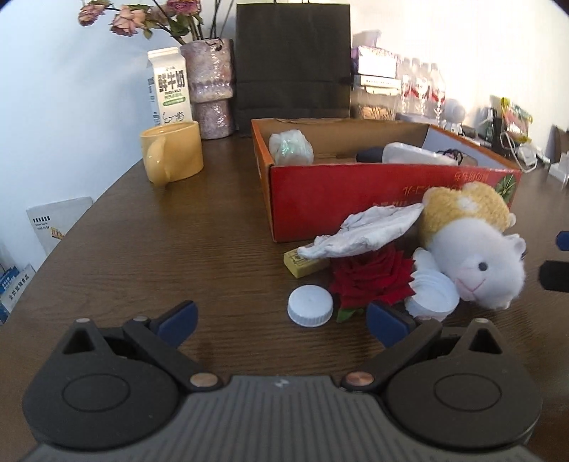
The distance from the camera to pixel 162,234 is 0.260 meters.
The distance from the camera to pixel 395,50 is 0.554 meters.
The distance from the camera to pixel 504,244 is 0.132 meters.
The distance from the camera to pixel 226,247 is 0.239 meters.
The distance from the camera to pixel 395,158 is 0.272 meters.
The distance from the camera to pixel 464,281 is 0.145 meters.
